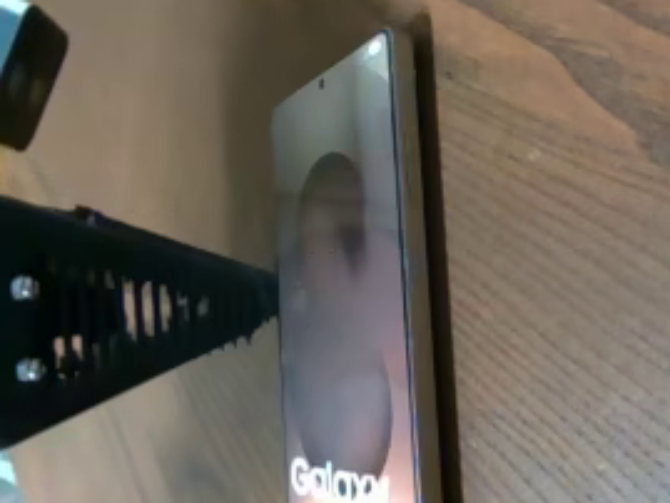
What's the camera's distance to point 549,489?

About 18.3 centimetres.

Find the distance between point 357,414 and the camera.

About 23.3 centimetres.

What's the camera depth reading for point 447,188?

About 22.0 centimetres.

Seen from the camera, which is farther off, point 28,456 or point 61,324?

Point 28,456.

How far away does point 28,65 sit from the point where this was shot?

About 24.8 centimetres.

